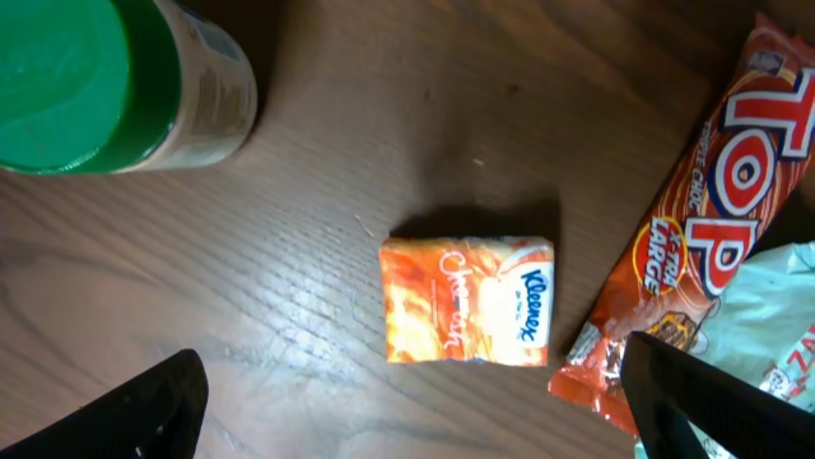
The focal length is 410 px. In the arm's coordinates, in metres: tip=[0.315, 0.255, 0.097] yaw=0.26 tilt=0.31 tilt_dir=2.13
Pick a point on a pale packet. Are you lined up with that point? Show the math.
Pale packet: at (771, 318)
Spot straight below the gripper: (421, 289)
Gap right in the picture ≈ 0.138 m
Gap up in the picture ≈ -0.008 m
Picture right, in the arm's axes = (cos(yaw), sin(yaw)) = (cos(0.26), sin(0.26)) = (0.966, 0.257)
Picture up, in the arm's axes = (-sin(yaw), cos(yaw)) = (-0.257, 0.966)
Move = gap right × picture right + gap up × picture up = 0.138 × (0.966, 0.257) + (-0.008) × (-0.257, 0.966) = (0.135, 0.028) m
Goal = tip + move = (0.315, 0.255) + (0.135, 0.028) = (0.450, 0.283) m
Distance to move = √(0.135² + 0.028²) = 0.138 m
Lined up (within 0.02 m)? 0.138 ≥ 0.02, so no
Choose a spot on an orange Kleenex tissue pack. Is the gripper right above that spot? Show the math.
Orange Kleenex tissue pack: at (467, 300)
Spot straight below the gripper: (421, 289)
Gap right in the picture ≈ 0.019 m
Gap up in the picture ≈ -0.004 m
Picture right, in the arm's axes = (cos(yaw), sin(yaw)) = (cos(0.26), sin(0.26)) = (0.966, 0.257)
Picture up, in the arm's axes = (-sin(yaw), cos(yaw)) = (-0.257, 0.966)
Move = gap right × picture right + gap up × picture up = 0.019 × (0.966, 0.257) + (-0.004) × (-0.257, 0.966) = (0.019, 0.001) m
Goal = tip + move = (0.315, 0.255) + (0.019, 0.001) = (0.334, 0.256) m
Distance to move = √(0.019² + 0.001²) = 0.019 m
Lined up (within 0.02 m)? 0.019 < 0.02, so yes
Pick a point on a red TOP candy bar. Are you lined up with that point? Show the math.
Red TOP candy bar: at (707, 218)
Spot straight below the gripper: (421, 289)
Gap right in the picture ≈ 0.110 m
Gap up in the picture ≈ 0.031 m
Picture right, in the arm's axes = (cos(yaw), sin(yaw)) = (cos(0.26), sin(0.26)) = (0.966, 0.257)
Picture up, in the arm's axes = (-sin(yaw), cos(yaw)) = (-0.257, 0.966)
Move = gap right × picture right + gap up × picture up = 0.110 × (0.966, 0.257) + 0.031 × (-0.257, 0.966) = (0.098, 0.058) m
Goal = tip + move = (0.315, 0.255) + (0.098, 0.058) = (0.413, 0.313) m
Distance to move = √(0.098² + 0.058²) = 0.114 m
Lined up (within 0.02 m)? 0.114 ≥ 0.02, so no
